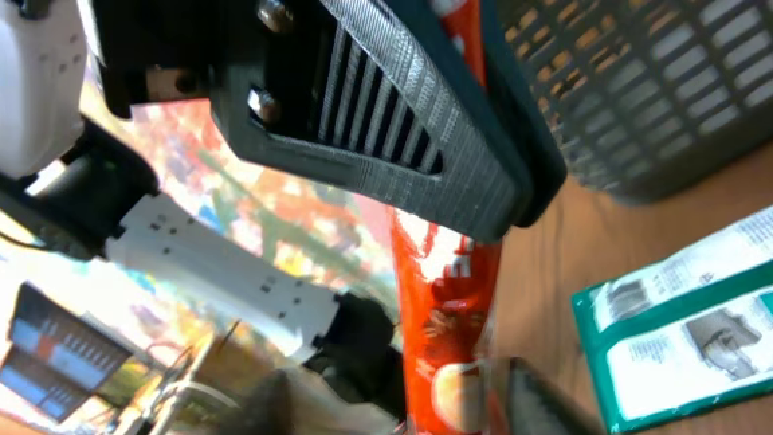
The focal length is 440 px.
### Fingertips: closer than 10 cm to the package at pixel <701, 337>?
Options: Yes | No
No

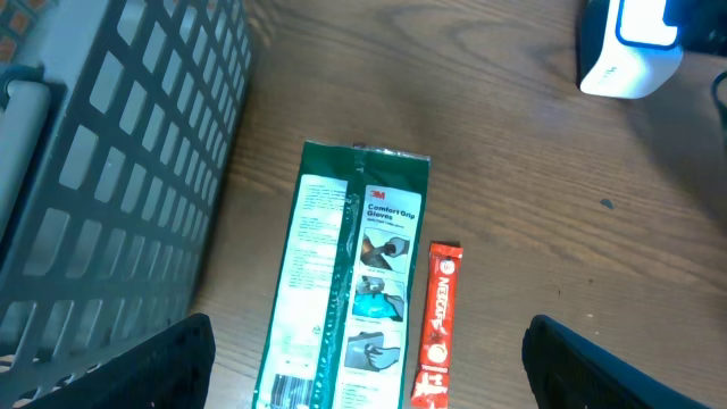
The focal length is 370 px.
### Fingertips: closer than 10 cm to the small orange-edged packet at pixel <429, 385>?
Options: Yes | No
No

